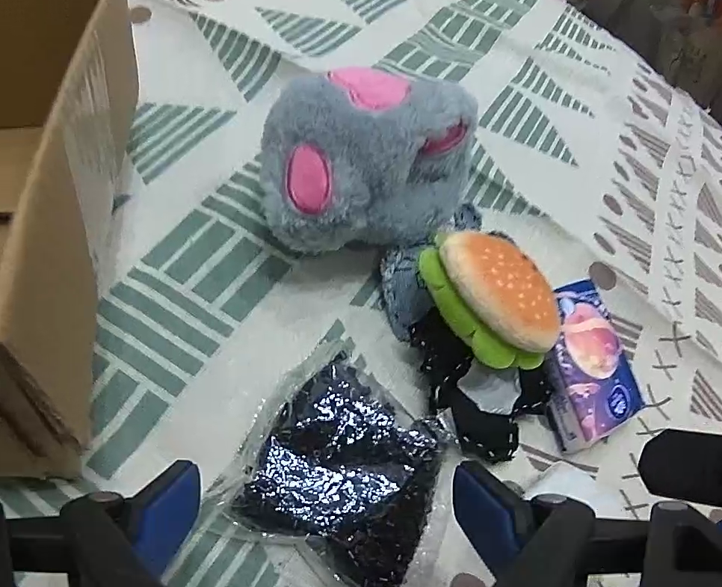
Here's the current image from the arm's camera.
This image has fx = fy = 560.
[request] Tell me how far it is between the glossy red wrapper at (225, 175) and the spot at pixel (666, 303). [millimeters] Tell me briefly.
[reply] I don't see a glossy red wrapper.
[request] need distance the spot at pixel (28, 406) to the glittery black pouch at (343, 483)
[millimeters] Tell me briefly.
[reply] From the spot at pixel (28, 406) to the glittery black pouch at (343, 483) it is 99 mm.
